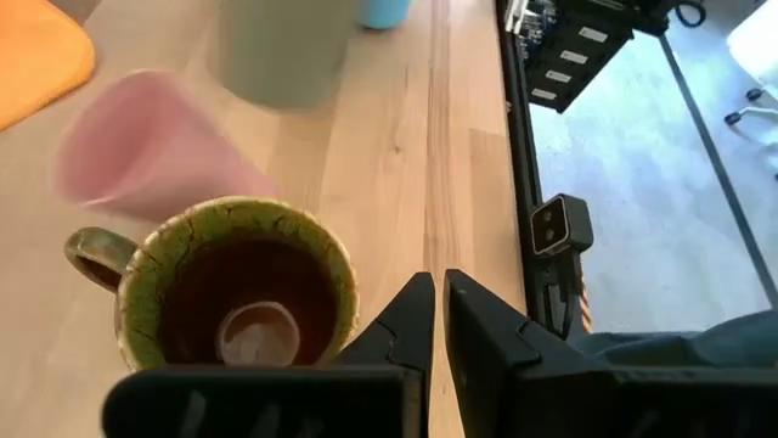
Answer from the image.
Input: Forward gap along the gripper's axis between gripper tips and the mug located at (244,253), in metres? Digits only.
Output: 0.107
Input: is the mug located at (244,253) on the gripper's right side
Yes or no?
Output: no
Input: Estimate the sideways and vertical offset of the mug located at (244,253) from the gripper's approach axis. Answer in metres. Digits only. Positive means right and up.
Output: [-0.094, -0.037]
